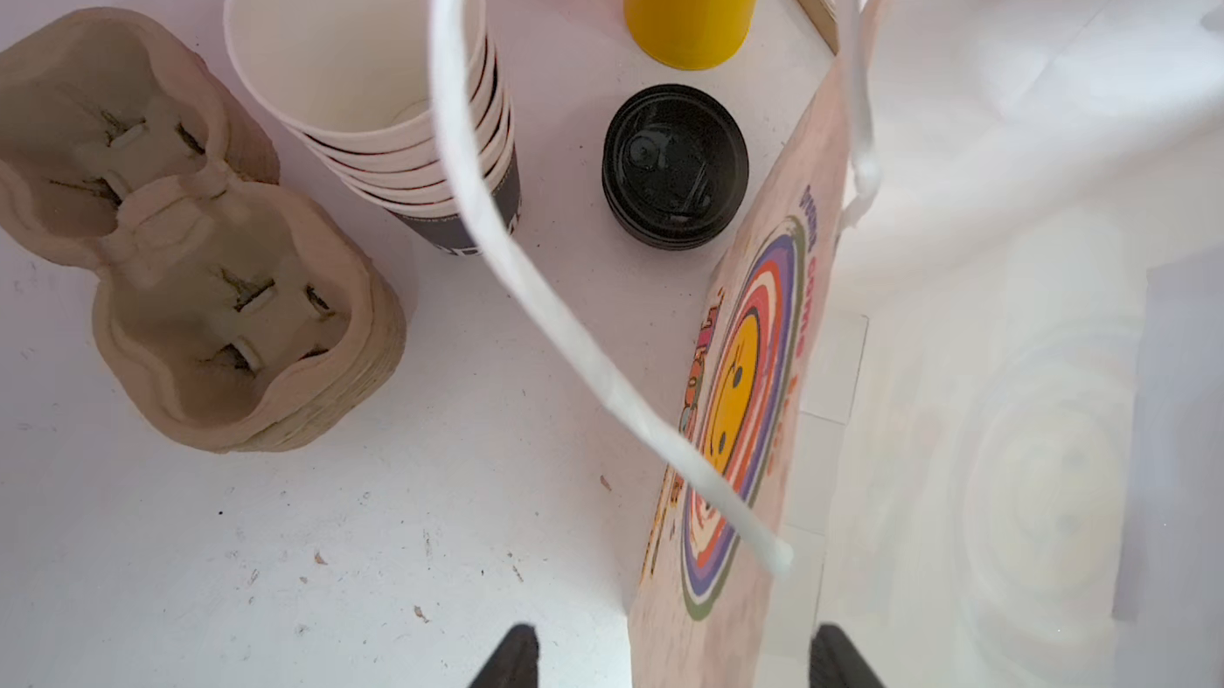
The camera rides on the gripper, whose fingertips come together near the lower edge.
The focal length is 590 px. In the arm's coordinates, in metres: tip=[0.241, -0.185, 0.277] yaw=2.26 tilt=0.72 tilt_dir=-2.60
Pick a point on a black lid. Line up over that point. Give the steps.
Black lid: pixel (673, 163)
Where the gripper would land: (619, 535)
Offset right in the image ≈ 0.029 m
Offset up in the image ≈ 0.210 m
Image right, in the arm's axes = (cos(yaw), sin(yaw)) = (cos(2.26), sin(2.26)) = (-0.636, 0.772)
Image up, in the arm's axes = (-sin(yaw), cos(yaw)) = (-0.772, -0.636)
Move = offset right × image right + offset up × image up = 0.029 × (-0.636, 0.772) + 0.210 × (-0.772, -0.636) = (-0.181, -0.111) m
Goal = tip + move = (0.241, -0.185) + (-0.181, -0.111) = (0.060, -0.296) m
Length of the move = √((-0.181)² + (-0.111)²) = 0.212 m
Lined up already (within 0.02 m)? 0.212 ≥ 0.02, so no
